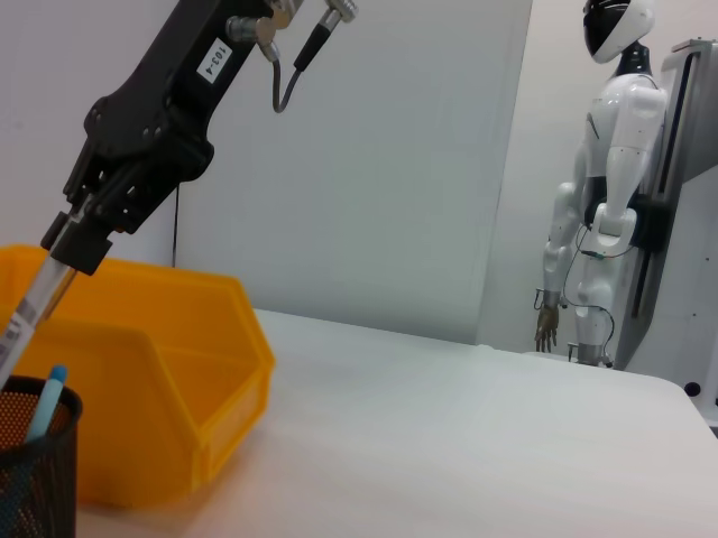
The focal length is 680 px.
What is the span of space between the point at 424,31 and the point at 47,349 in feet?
1.783

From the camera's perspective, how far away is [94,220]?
0.324m

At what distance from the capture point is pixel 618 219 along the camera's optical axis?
68.86 inches

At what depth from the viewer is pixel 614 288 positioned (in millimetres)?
1804

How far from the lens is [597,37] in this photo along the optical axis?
1.900 m

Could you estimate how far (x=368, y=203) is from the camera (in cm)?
80.7

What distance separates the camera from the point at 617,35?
187.5 centimetres

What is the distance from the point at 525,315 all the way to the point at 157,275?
90.92 inches

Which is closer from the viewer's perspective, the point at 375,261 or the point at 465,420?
the point at 465,420

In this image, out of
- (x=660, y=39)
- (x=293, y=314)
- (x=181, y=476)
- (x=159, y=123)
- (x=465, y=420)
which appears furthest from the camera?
(x=660, y=39)

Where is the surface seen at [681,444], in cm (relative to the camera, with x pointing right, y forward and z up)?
(28.0, 58.6, -14.7)

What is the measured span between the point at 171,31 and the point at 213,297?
0.215 meters

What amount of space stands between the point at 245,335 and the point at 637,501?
30.1cm

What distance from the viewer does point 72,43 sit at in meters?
0.583

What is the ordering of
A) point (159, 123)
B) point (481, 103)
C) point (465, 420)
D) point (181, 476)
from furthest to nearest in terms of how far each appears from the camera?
point (481, 103) > point (465, 420) > point (181, 476) > point (159, 123)

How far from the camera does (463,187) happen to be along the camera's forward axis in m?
0.781

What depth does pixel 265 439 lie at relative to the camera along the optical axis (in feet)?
1.685

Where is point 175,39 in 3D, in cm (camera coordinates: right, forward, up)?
(-8.1, 31.9, 10.8)

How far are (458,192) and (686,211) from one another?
52.37 inches

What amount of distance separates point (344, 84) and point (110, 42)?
259 mm

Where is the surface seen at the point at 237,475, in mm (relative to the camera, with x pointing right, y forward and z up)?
(-77, 462, -138)

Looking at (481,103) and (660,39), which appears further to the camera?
(660,39)

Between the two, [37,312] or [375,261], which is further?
[375,261]
